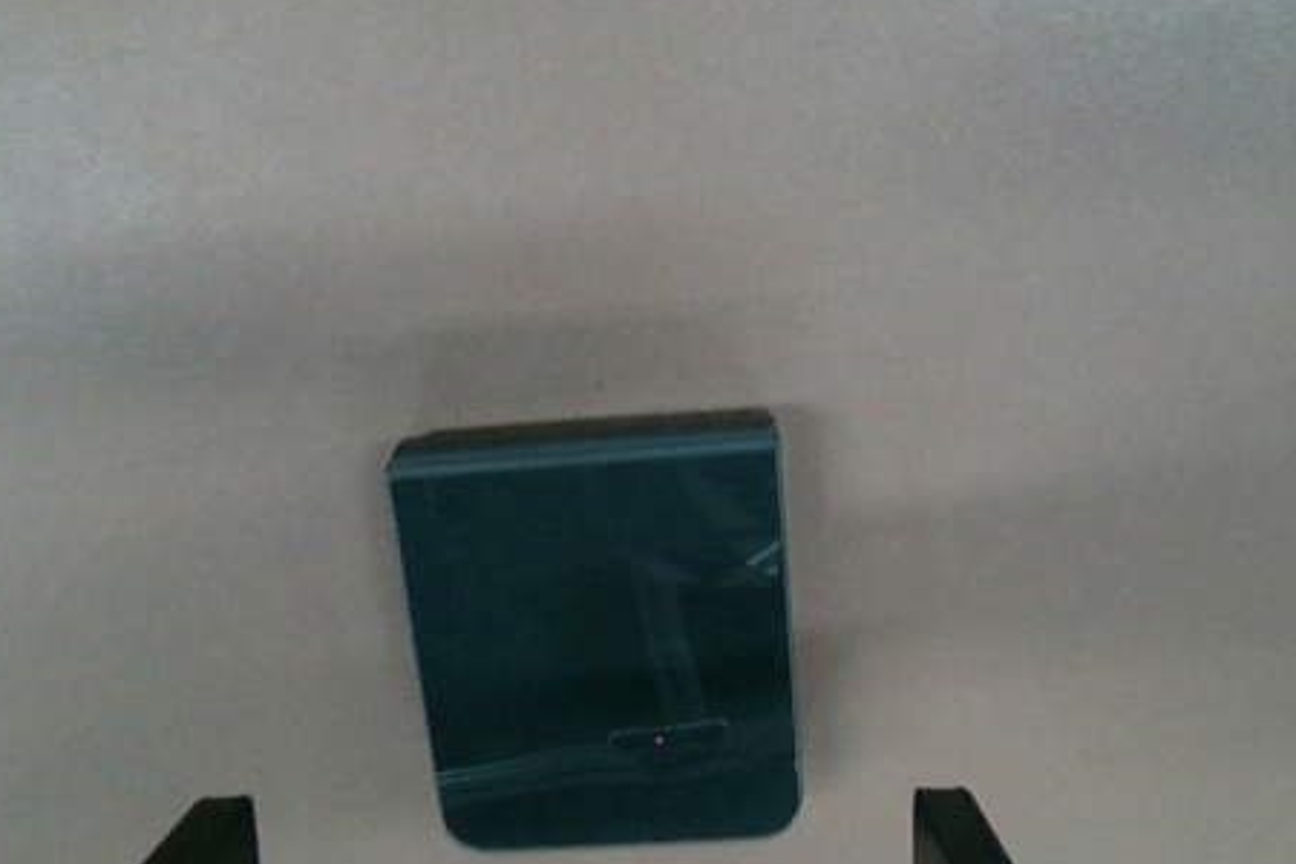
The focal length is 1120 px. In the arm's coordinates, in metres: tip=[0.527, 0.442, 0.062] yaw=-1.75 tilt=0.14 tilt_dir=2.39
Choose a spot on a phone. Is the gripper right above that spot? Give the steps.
Phone: at (597, 635)
Going straight down, the gripper lands at: (618, 673)
Gap right in the picture ≈ -0.003 m
Gap up in the picture ≈ 0.008 m
Picture right, in the arm's axes = (cos(yaw), sin(yaw)) = (cos(-1.75), sin(-1.75)) = (-0.178, -0.984)
Picture up, in the arm's axes = (-sin(yaw), cos(yaw)) = (0.984, -0.178)
Move = gap right × picture right + gap up × picture up = -0.003 × (-0.178, -0.984) + 0.008 × (0.984, -0.178) = (0.008, 0.002) m
Goal = tip + move = (0.527, 0.442) + (0.008, 0.002) = (0.535, 0.444) m
Length of the move = √(0.008² + 0.002²) = 0.008 m
Lined up (within 0.02 m)? 0.008 < 0.02, so yes
